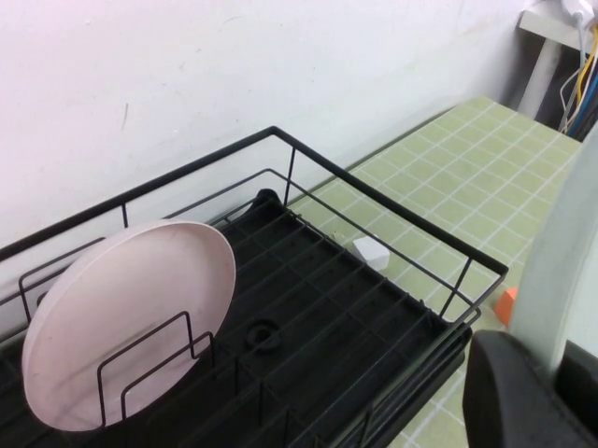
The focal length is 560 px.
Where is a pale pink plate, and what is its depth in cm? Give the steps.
Position in the image: (122, 317)
Edges: (32, 410), (219, 233)
Span in pixels = √((219 - 32)² + (410 - 233)²) = 257 px
True span ≈ 18.9 cm
Distance = focal length × true span / span in pixels = 560 × 18.9 / 257 = 41.2 cm
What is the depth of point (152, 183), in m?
0.568
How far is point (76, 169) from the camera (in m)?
0.517
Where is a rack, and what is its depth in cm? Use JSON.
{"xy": [374, 308], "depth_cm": 63.6}
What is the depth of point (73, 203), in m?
0.533
